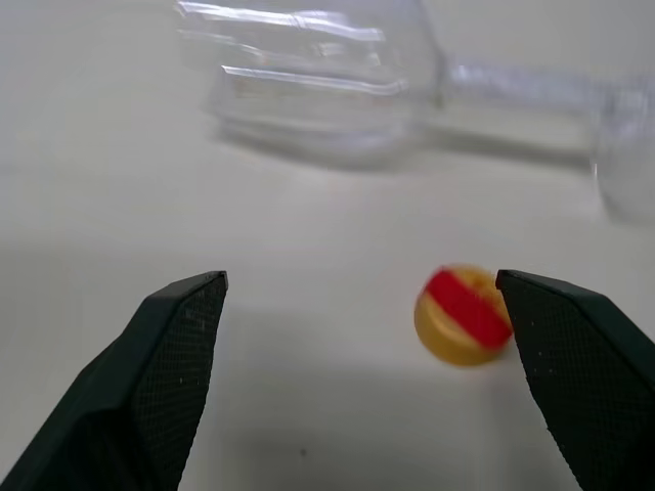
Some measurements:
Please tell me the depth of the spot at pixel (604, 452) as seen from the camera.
Looks like 6.6 centimeters.
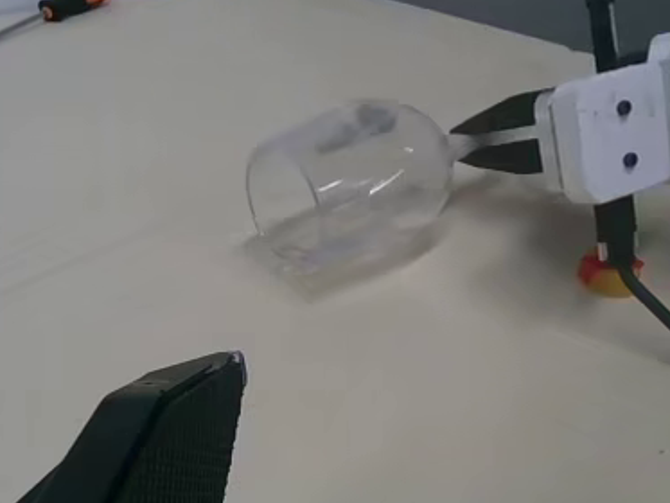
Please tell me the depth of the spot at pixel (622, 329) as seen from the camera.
Looks like 30.4 centimeters.
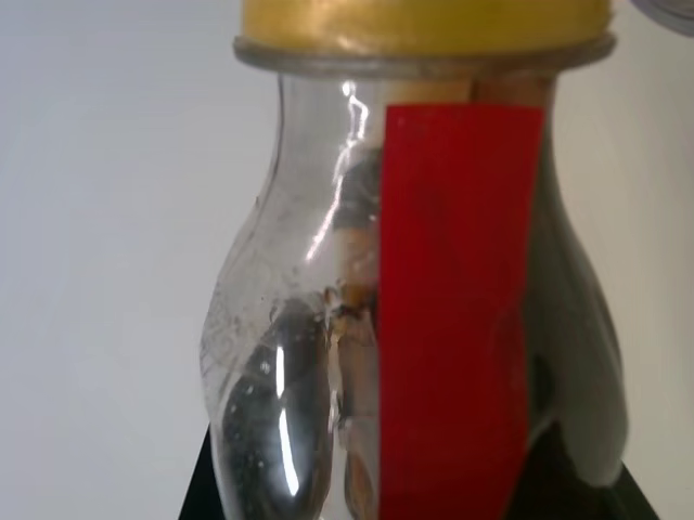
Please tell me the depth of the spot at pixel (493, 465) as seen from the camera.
Looks like 6.1 centimeters.
